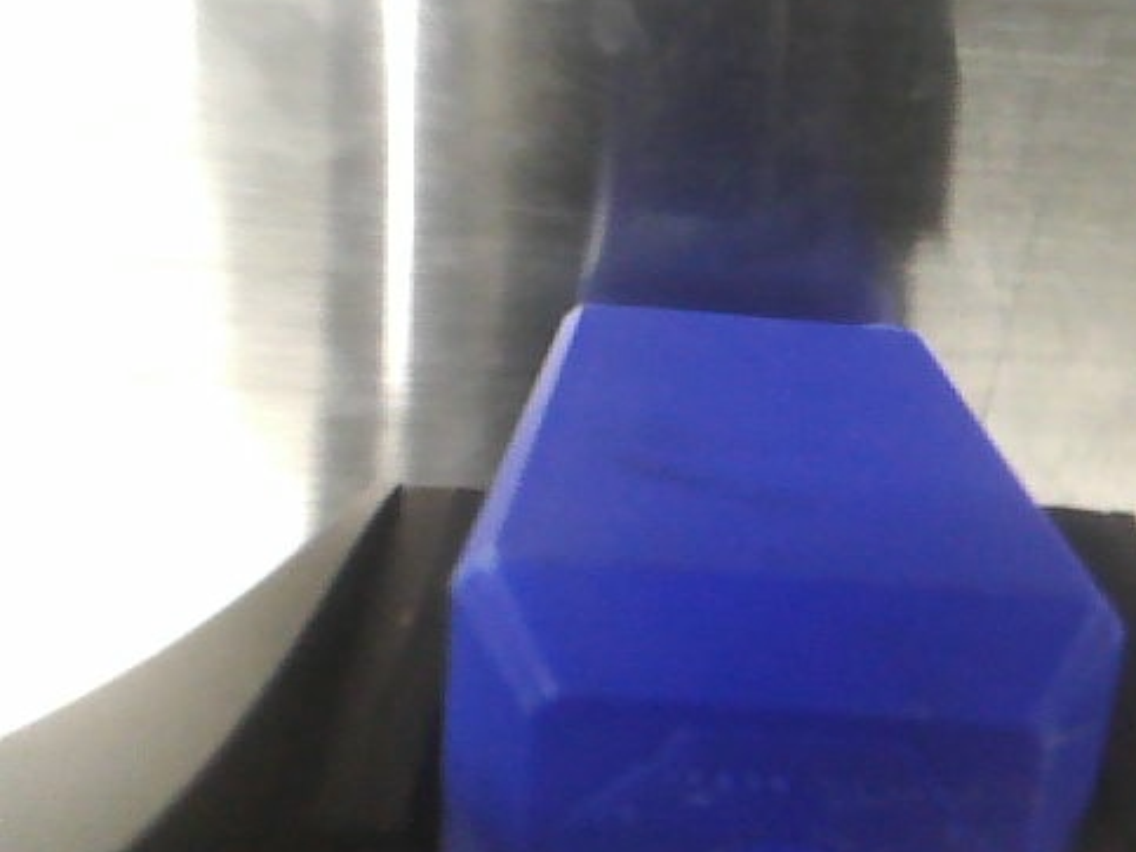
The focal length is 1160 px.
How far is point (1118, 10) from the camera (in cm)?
14.5
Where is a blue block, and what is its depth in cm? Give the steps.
Pixel: (786, 657)
Edge pixels: (453, 626), (1121, 645)
Apparent size = √((1121 − 453)² + (645 − 626)²) = 668 px
True size ≈ 4.3 cm
Depth = focal length × true size / apparent size = 1160 × 4.3 / 668 = 7.5 cm
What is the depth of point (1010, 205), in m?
0.152
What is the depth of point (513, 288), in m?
0.153
